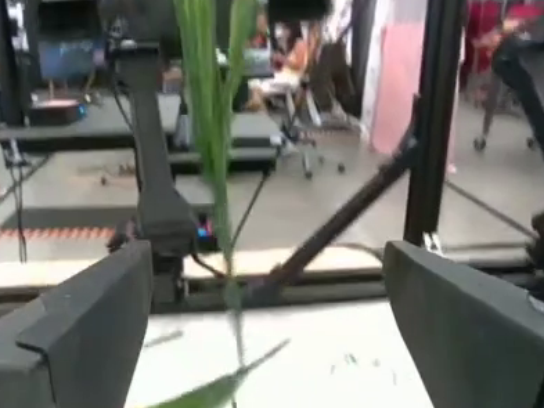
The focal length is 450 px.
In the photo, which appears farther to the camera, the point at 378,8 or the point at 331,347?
the point at 378,8

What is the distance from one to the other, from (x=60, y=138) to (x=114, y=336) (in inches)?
45.88

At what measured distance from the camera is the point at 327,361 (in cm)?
54.9

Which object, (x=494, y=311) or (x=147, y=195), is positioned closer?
(x=494, y=311)

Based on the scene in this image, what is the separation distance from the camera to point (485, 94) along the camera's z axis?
18.184ft

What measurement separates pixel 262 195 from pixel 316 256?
298.0 centimetres

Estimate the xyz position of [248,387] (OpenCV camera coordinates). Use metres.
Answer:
(-0.028, 0.205, 0.504)

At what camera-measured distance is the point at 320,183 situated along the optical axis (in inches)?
152.78

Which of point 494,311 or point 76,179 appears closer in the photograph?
point 494,311

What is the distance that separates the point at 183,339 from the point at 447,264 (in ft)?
1.75

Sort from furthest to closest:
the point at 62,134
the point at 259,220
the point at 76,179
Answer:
the point at 76,179 > the point at 259,220 > the point at 62,134

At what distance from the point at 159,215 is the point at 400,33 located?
4.09m

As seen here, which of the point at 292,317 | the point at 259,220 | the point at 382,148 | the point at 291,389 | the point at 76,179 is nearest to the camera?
the point at 291,389

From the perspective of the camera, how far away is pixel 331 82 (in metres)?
3.91

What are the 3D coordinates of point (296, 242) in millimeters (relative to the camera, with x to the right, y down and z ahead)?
(146, 240, 2832)

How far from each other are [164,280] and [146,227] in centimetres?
9.0

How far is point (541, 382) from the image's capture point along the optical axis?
0.07 meters

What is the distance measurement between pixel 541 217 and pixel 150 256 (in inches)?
30.18

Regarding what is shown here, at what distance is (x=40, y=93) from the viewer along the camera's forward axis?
1.17 metres

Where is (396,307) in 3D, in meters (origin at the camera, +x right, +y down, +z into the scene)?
(0.029, 0.025, 0.110)

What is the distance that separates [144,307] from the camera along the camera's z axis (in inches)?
3.82

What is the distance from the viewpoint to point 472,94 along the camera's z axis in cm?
579.3

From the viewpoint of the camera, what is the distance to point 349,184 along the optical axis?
3.89 metres
